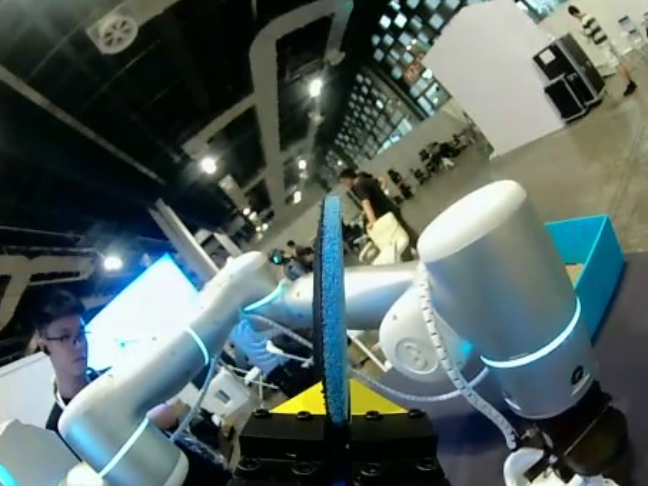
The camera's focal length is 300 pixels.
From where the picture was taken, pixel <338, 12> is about 4.939 m away.
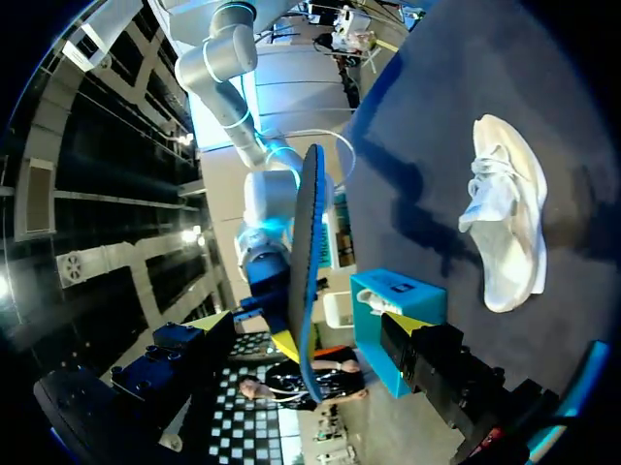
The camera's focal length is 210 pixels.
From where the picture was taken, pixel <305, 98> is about 2.010 m away.
